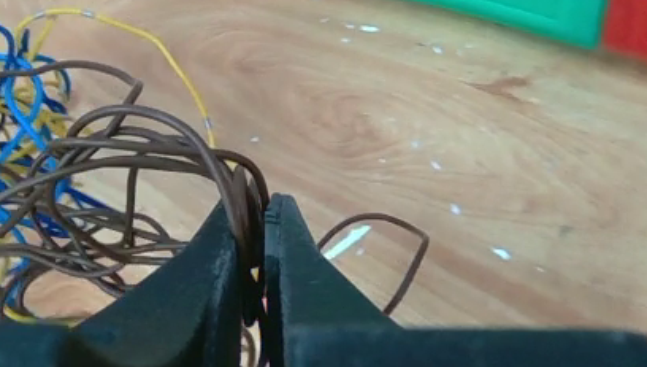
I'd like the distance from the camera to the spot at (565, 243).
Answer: 267 millimeters
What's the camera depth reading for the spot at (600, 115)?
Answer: 273 millimeters
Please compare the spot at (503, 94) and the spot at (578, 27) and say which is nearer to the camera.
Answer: the spot at (578, 27)
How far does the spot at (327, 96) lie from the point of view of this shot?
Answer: 331 millimeters
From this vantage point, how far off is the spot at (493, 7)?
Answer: 267 millimeters
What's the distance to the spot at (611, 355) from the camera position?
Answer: 35 millimeters
